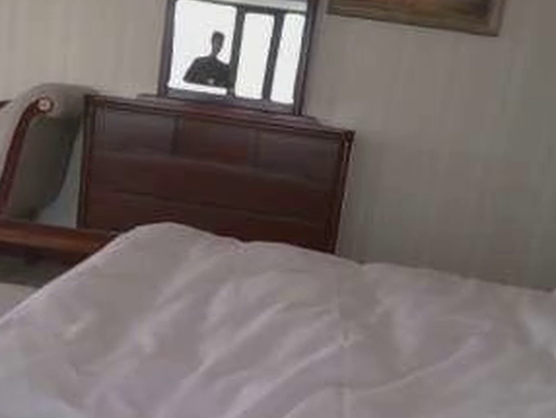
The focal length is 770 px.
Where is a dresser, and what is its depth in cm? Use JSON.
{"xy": [240, 174], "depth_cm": 324.8}
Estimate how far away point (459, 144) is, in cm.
361.4
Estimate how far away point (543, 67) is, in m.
3.504
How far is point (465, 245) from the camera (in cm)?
372.7
